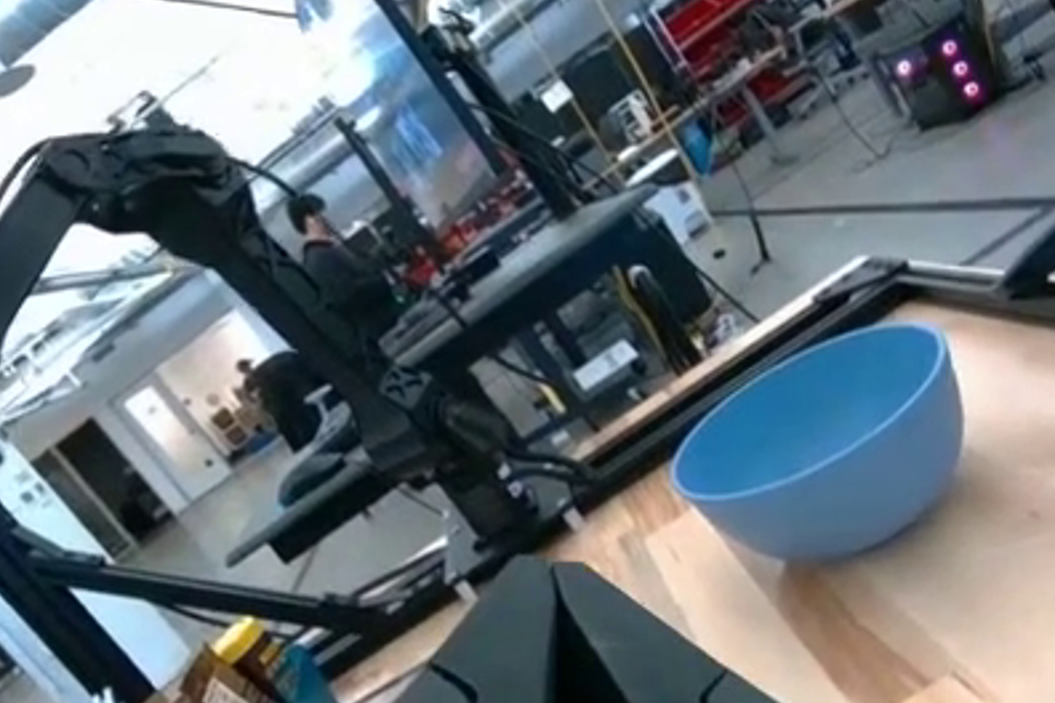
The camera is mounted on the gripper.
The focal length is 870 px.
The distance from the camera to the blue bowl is 385 millimetres.
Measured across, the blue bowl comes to 125 millimetres.
